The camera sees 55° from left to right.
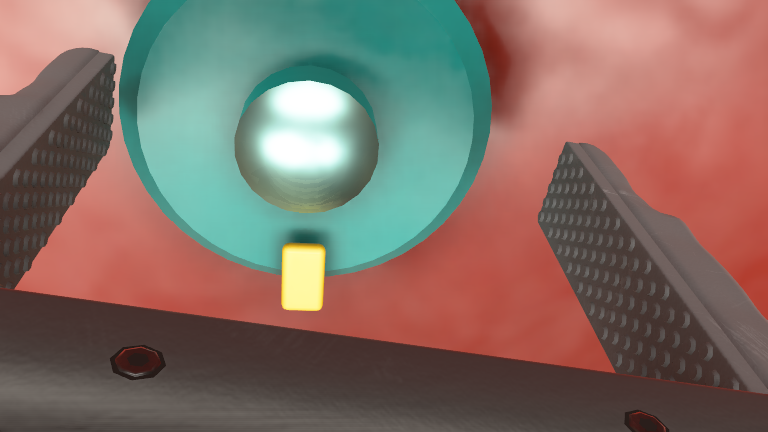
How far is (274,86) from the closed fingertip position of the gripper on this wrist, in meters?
0.022

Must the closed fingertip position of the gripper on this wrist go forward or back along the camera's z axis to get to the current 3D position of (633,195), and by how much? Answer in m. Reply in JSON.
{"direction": "back", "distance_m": 0.022}

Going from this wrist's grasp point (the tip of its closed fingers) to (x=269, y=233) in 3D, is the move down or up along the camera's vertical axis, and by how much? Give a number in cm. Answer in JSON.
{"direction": "down", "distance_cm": 2.3}

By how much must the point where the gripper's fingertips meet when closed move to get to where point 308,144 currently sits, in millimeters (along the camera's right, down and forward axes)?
(-8, 1, -8)

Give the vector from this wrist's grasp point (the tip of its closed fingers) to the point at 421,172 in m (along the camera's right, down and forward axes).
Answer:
(0.021, 0.006, 0.018)

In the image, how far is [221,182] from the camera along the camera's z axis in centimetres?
20.0

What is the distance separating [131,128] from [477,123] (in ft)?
0.300

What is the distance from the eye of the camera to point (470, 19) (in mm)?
211

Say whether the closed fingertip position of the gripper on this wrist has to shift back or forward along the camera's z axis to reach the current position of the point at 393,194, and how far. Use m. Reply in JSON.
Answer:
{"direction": "forward", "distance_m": 0.020}

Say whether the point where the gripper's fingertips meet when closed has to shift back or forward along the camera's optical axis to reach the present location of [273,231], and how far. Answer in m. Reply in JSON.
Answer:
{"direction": "forward", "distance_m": 0.024}

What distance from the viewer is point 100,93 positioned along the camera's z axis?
0.524 feet

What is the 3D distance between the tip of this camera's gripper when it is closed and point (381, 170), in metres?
0.020

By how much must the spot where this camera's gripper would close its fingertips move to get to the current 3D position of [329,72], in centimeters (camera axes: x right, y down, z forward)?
(-0.3, -1.8, -0.1)

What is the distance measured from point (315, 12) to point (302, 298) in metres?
0.080

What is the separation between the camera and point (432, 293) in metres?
0.256

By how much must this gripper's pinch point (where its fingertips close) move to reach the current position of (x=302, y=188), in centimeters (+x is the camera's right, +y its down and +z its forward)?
(-1.0, 1.1, -0.2)

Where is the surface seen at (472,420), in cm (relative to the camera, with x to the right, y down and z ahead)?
(0.8, 1.9, 7.0)

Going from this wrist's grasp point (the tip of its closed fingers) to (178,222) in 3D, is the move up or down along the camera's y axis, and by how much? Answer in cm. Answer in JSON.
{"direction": "down", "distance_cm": 2.0}

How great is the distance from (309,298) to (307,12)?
0.079 m

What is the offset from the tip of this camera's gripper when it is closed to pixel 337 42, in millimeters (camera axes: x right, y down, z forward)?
(-1, -25, -1)
